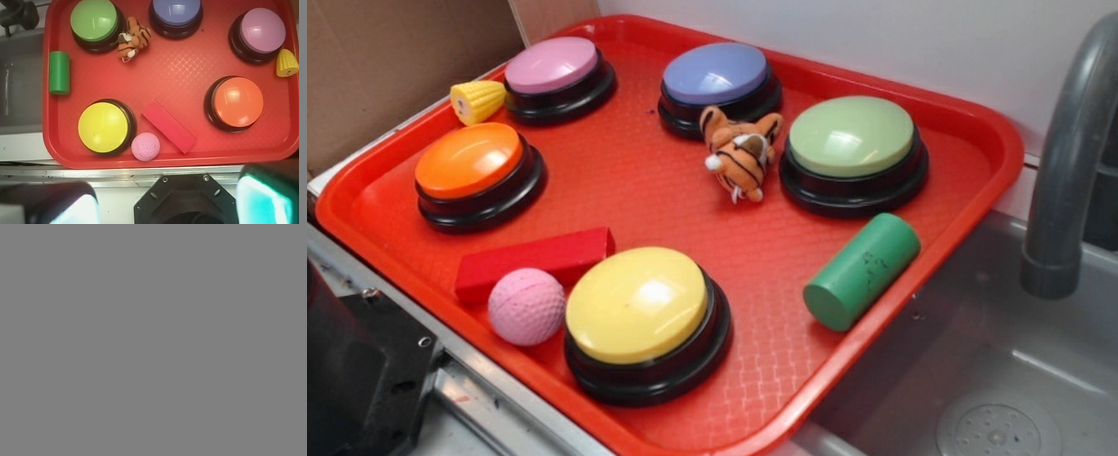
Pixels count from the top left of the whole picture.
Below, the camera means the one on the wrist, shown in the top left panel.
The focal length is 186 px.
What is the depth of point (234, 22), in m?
0.283
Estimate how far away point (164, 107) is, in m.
0.288
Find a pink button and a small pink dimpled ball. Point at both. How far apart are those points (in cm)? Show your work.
Pink button: pixel (263, 30), depth ≈ 26.0 cm
Small pink dimpled ball: pixel (146, 147), depth ≈ 26.0 cm
Offset across the image ≈ 24.0 cm
Depth offset = 26.0 - 26.0 = 0.0 cm
Distance = sqrt(offset across the image^2 + depth offset^2) = sqrt(24.0^2 + 0.0^2) = 24.0 cm
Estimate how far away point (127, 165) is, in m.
0.271
